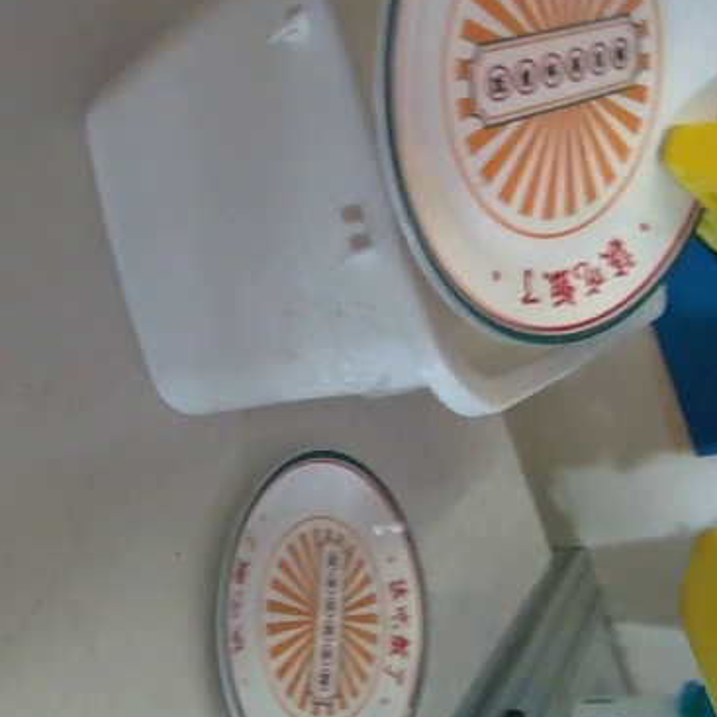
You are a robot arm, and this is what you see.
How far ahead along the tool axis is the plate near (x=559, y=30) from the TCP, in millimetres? Roughly 203 millimetres
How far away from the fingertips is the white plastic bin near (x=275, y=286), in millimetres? Roughly 236 millimetres
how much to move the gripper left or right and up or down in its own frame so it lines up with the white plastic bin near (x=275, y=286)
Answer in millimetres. 7 millimetres to the left, 70 millimetres down
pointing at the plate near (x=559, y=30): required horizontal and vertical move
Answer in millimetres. 91 millimetres to the right, 37 millimetres up
